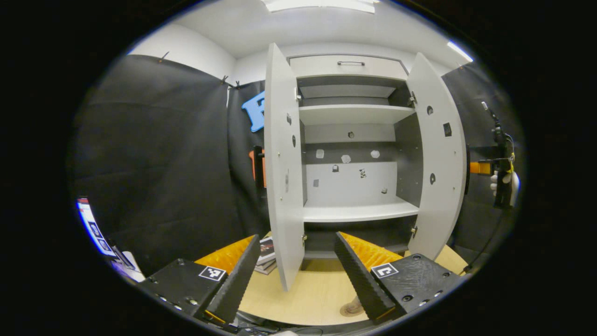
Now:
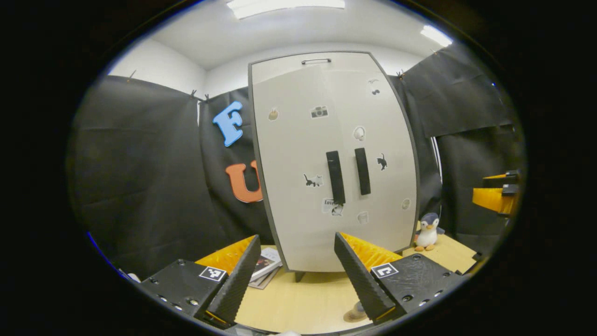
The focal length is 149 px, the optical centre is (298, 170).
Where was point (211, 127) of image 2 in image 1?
[239, 112]
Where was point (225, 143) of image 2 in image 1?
[252, 129]
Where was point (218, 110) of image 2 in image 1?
[248, 97]
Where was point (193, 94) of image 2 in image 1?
[224, 79]
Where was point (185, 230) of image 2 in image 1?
[200, 208]
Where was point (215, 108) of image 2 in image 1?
[245, 95]
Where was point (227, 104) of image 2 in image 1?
[257, 92]
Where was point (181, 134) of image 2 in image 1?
[209, 116]
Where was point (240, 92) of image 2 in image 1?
hidden
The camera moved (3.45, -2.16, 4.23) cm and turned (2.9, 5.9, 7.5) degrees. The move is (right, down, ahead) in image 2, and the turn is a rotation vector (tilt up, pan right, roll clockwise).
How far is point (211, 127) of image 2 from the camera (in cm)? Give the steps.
In image 1: (239, 112)
Lens distortion: too large to triangulate
Estimated depth ≈ 97.3 cm
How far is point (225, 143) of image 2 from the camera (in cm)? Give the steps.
In image 1: (252, 129)
Lens distortion: too large to triangulate
Estimated depth ≈ 99.0 cm
